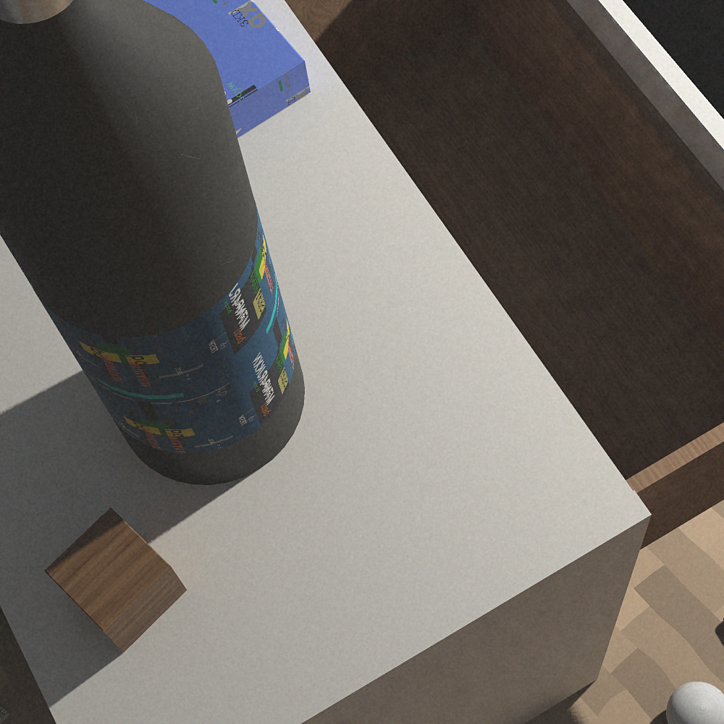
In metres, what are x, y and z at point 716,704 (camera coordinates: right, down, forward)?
(0.217, 0.210, 0.882)

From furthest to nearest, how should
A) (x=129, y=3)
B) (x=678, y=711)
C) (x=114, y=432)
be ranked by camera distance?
1. (x=678, y=711)
2. (x=114, y=432)
3. (x=129, y=3)

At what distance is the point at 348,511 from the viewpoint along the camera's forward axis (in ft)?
2.11

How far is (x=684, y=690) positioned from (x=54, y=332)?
0.46m

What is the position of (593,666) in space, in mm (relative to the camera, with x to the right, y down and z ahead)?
(142, 187, 882)

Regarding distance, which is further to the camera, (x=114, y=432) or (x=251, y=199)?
(x=114, y=432)

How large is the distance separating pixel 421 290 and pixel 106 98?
28.8cm

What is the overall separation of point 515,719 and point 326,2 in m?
0.45

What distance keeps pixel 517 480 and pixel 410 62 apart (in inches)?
15.03

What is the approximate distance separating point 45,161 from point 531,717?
600 mm

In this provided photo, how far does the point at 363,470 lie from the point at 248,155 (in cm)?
18.0

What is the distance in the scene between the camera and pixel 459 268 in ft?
2.26

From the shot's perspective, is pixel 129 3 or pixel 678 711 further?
pixel 678 711

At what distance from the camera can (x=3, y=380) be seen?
0.68m

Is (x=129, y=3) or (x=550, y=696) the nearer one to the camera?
(x=129, y=3)

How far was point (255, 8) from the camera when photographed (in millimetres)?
728

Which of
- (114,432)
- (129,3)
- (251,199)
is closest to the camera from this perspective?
(129,3)

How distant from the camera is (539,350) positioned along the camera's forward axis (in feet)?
2.75

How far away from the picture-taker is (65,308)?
0.50 metres

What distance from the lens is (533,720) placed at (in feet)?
3.03

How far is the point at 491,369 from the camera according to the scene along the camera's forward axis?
0.67 meters

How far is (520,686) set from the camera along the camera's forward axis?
2.649 ft

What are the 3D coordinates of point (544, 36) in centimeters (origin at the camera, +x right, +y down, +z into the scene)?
(10.6, -18.9, 83.6)
